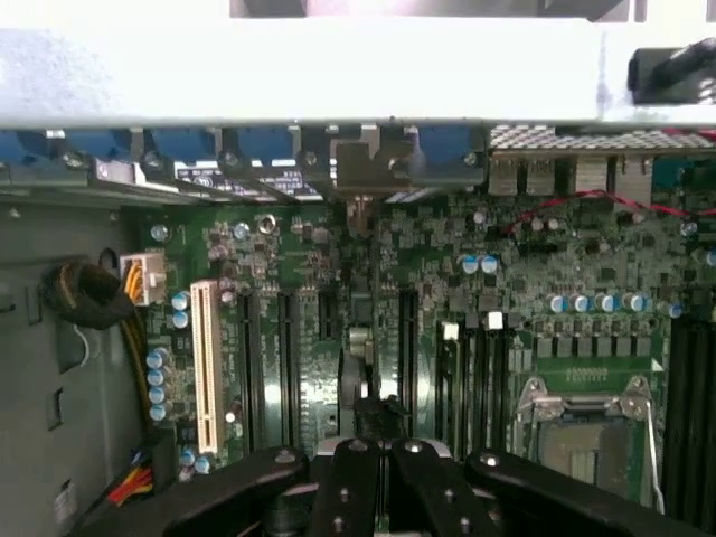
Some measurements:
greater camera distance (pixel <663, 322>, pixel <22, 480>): pixel <663, 322>
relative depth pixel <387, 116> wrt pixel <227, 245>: -15.2 centimeters
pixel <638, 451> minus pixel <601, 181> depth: 4.1 centimeters
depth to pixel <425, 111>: 7.2 centimeters
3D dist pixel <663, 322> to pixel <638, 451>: 7.1 centimeters
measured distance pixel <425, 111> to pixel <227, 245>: 17.1 centimeters
